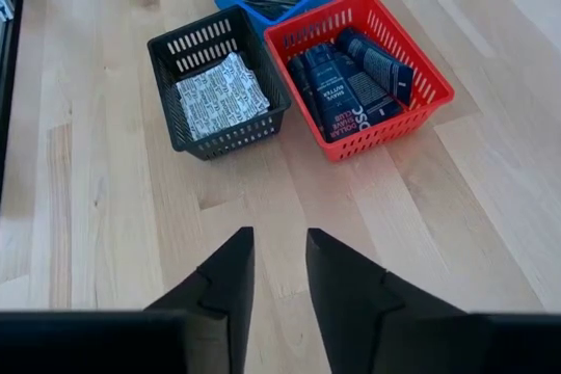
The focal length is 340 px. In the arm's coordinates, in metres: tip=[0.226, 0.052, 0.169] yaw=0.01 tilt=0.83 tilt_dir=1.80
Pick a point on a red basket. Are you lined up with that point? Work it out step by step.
Red basket: pixel (310, 29)
Where the gripper would land if lowered vertically: (318, 305)
Error right in the image ≈ 0.015 m (measured parallel to the ground, though from here the point appears left of the landing spot)
Error up in the image ≈ 0.261 m
Image right, in the arm's axes = (cos(yaw), sin(yaw)) = (cos(0.01), sin(0.01)) = (1.000, 0.010)
Image up, in the arm's axes = (-sin(yaw), cos(yaw)) = (-0.010, 1.000)
Move = error right × image right + error up × image up = 0.015 × (1.000, 0.010) + 0.261 × (-0.010, 1.000) = (0.012, 0.261) m
Target = tip + move = (0.226, 0.052) + (0.012, 0.261) = (0.238, 0.313) m
Distance to move = √(0.012² + 0.261²) = 0.261 m
Lined up (within 0.02 m)? 0.261 ≥ 0.02, so no
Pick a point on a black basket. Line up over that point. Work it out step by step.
Black basket: pixel (187, 51)
Where the gripper would land if lowered vertically: (318, 305)
Error right in the image ≈ -0.123 m
Error up in the image ≈ 0.274 m
Image right, in the arm's axes = (cos(yaw), sin(yaw)) = (cos(0.01), sin(0.01)) = (1.000, 0.010)
Image up, in the arm's axes = (-sin(yaw), cos(yaw)) = (-0.010, 1.000)
Move = error right × image right + error up × image up = -0.123 × (1.000, 0.010) + 0.274 × (-0.010, 1.000) = (-0.126, 0.273) m
Target = tip + move = (0.226, 0.052) + (-0.126, 0.273) = (0.100, 0.325) m
Distance to move = √((-0.126)² + 0.273²) = 0.301 m
Already lined up (within 0.02 m)? 0.301 ≥ 0.02, so no
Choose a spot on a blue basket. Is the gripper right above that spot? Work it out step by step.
Blue basket: pixel (261, 21)
Where the gripper would land if lowered vertically: (318, 305)
Error right in the image ≈ -0.032 m
Error up in the image ≈ 0.270 m
Image right, in the arm's axes = (cos(yaw), sin(yaw)) = (cos(0.01), sin(0.01)) = (1.000, 0.010)
Image up, in the arm's axes = (-sin(yaw), cos(yaw)) = (-0.010, 1.000)
Move = error right × image right + error up × image up = -0.032 × (1.000, 0.010) + 0.270 × (-0.010, 1.000) = (-0.035, 0.270) m
Target = tip + move = (0.226, 0.052) + (-0.035, 0.270) = (0.191, 0.322) m
Distance to move = √((-0.035)² + 0.270²) = 0.272 m
Lined up (within 0.02 m)? 0.272 ≥ 0.02, so no
